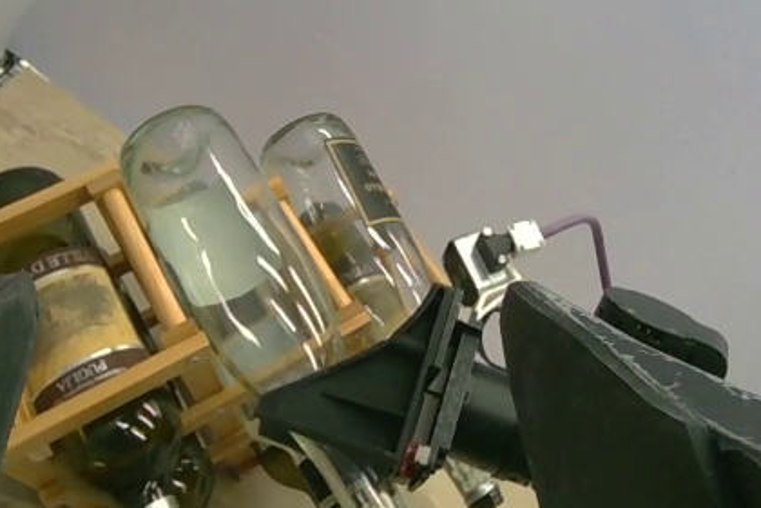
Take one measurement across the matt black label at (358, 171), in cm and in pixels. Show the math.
Physical size ≈ 7.4 cm
Opposite edges: (341, 138), (384, 221)
Size in the image = √((384 - 341)² + (221 - 138)²) = 93 px
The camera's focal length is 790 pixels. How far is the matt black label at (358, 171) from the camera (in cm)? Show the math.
Depth = focal length × physical size / size in the image = 790 × 7.4 / 93 = 62.9 cm
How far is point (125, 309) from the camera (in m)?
0.465
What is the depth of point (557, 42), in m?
0.879
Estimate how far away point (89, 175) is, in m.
0.456
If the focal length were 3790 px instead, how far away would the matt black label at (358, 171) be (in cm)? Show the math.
Depth = focal length × physical size / size in the image = 3790 × 7.4 / 93 = 301.6 cm
